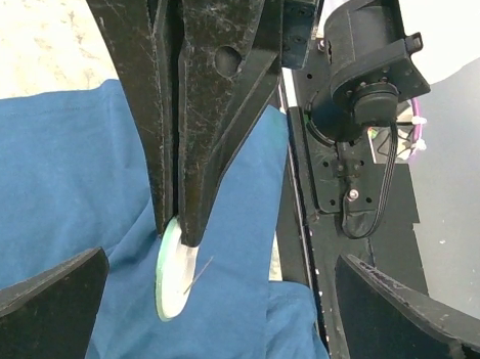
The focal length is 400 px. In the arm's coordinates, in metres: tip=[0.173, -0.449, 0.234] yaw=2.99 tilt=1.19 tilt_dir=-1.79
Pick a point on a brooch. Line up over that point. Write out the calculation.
Brooch: pixel (173, 273)
Going straight down, the gripper lands at: (188, 303)
Gap right in the picture ~ -0.017 m
Gap up in the picture ~ -0.005 m (as if seen from straight overhead; perspective puts the point's pixel above the landing spot)
Picture right, in the arm's axes = (cos(yaw), sin(yaw)) = (cos(2.99), sin(2.99)) = (-0.989, 0.151)
Picture up, in the arm's axes = (-sin(yaw), cos(yaw)) = (-0.151, -0.989)
Move = gap right * picture right + gap up * picture up = -0.017 * (-0.989, 0.151) + (-0.005) * (-0.151, -0.989) = (0.018, 0.002) m
Goal = tip + move = (0.173, -0.449) + (0.018, 0.002) = (0.191, -0.447) m
Length of the move = sqrt(0.018**2 + 0.002**2) = 0.018 m
Lined up before the move (within 0.02 m)? 0.018 < 0.02, so yes
